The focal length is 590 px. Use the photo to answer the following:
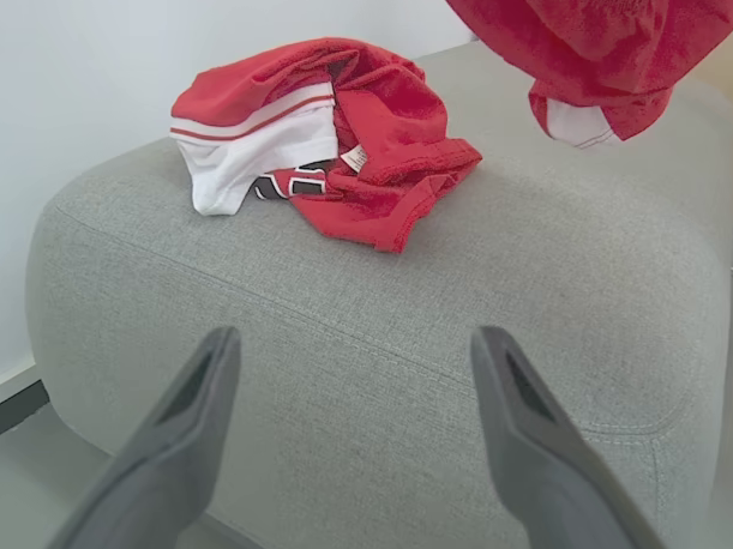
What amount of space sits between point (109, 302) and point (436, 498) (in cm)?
28.5

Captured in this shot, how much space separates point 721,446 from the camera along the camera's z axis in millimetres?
774

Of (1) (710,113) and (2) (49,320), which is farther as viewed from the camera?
(1) (710,113)

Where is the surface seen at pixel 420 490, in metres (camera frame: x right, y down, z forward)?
(0.035, 0.134, 0.349)

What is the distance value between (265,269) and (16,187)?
362 millimetres

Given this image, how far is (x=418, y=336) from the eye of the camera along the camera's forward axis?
363 mm

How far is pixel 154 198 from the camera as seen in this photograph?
0.462 metres

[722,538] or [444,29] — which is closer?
[722,538]

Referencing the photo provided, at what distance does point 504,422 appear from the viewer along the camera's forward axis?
3.66 inches

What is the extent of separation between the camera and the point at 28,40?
565 mm

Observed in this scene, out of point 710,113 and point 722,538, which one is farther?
point 710,113

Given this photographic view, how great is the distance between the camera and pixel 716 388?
393 mm

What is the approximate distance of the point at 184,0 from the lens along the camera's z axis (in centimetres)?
71.7

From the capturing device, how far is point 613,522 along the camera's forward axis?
2.85 inches

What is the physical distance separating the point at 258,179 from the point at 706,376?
351 mm

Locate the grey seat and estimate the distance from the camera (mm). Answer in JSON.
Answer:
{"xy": [424, 347], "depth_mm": 359}

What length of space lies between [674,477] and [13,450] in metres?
0.660

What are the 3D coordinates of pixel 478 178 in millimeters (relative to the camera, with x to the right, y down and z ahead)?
(98, -83, 512)
